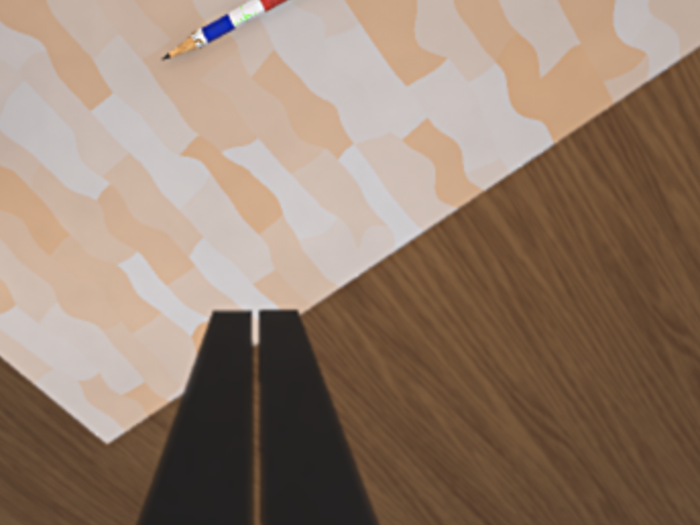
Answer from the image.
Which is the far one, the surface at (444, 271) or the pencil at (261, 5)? The surface at (444, 271).
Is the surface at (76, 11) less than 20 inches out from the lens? Yes.
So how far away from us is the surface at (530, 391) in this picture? 1724 millimeters.
